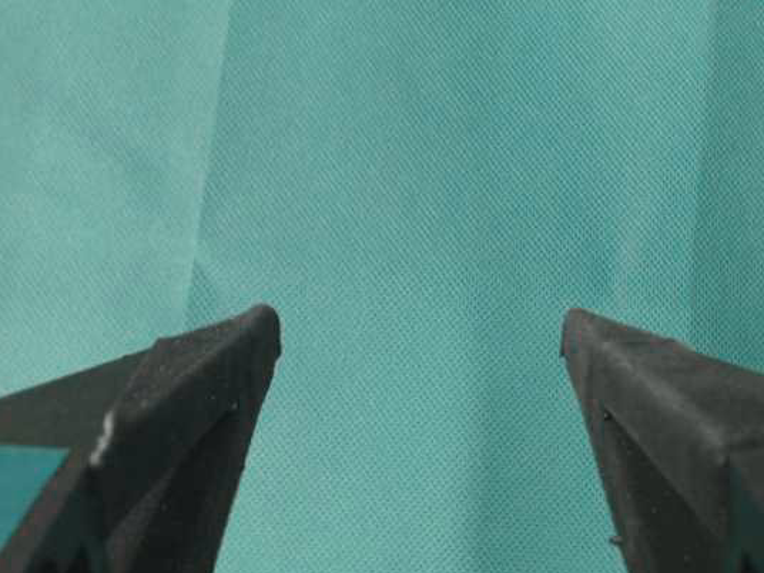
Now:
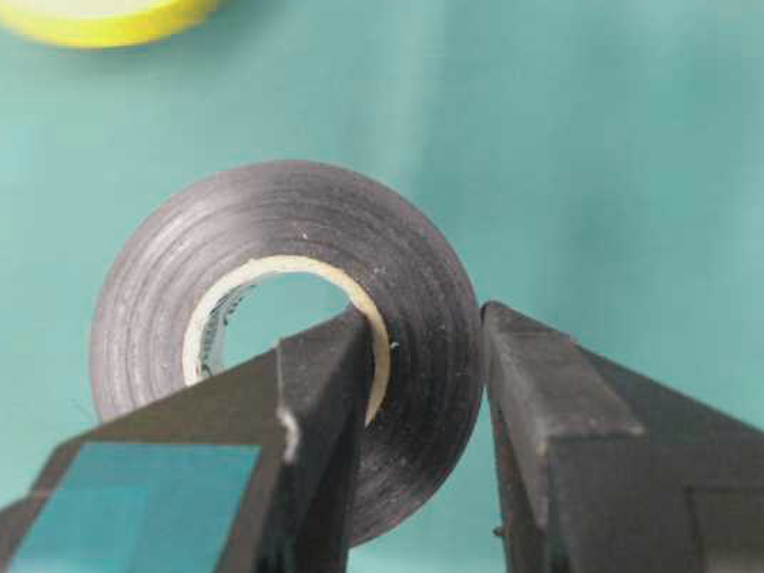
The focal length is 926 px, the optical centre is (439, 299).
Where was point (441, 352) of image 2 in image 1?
moved
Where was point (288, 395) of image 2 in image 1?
on the gripper
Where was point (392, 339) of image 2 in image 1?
moved
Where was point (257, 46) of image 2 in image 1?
out of view
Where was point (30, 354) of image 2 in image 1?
out of view
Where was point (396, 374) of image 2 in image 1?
moved
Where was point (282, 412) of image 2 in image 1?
on the gripper
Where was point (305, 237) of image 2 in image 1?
out of view
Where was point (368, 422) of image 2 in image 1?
moved
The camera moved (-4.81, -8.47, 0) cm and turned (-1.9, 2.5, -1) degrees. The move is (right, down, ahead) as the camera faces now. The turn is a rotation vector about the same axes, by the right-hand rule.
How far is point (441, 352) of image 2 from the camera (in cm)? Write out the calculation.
Match in image 1: it moved, so can't triangulate
Depth by eye ≈ 15.0 cm
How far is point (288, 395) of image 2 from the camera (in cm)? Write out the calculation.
Match in image 1: it moves with the camera, so can't triangulate
Depth by eye ≈ 10.4 cm
